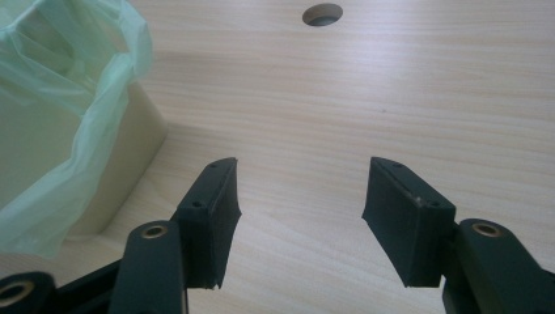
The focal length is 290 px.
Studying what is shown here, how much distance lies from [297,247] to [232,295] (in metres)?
0.056

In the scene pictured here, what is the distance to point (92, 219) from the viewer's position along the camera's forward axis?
231mm

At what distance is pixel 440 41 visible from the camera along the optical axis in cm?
28.5

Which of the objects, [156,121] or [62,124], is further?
[156,121]

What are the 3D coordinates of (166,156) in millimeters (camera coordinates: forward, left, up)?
(277, 107, 1)

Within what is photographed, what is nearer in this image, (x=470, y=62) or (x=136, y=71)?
(x=136, y=71)

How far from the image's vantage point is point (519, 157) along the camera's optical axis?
205 millimetres

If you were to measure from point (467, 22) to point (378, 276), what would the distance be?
275mm

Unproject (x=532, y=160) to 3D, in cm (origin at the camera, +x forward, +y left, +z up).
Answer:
(20.2, -18.2, -0.2)

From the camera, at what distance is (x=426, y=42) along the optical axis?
28.8 centimetres

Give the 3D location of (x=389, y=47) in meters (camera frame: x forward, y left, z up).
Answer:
(0.295, -0.117, 0.114)

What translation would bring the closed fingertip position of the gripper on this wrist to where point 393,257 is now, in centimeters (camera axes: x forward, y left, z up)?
(-2.8, -2.6, -2.3)

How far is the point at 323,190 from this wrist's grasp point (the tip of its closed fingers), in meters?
0.117

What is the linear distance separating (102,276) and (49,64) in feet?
0.563

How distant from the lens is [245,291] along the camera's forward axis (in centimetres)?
19.6

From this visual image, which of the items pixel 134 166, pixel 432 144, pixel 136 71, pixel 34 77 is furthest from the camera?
pixel 134 166

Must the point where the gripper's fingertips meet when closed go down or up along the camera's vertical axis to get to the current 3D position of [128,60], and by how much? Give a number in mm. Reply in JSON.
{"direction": "up", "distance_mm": 73}

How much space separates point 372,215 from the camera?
0.326 ft

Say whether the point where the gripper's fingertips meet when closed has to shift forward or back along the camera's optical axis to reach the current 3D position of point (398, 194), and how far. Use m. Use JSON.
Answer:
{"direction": "back", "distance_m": 0.032}

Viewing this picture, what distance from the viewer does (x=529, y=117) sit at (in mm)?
220

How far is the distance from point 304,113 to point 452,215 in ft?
0.686

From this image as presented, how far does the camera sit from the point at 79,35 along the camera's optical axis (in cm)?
18.6

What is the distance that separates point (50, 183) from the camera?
0.535ft

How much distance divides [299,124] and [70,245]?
0.227m

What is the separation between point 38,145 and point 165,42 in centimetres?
26.4

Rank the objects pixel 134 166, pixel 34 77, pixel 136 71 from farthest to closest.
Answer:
pixel 134 166 → pixel 136 71 → pixel 34 77
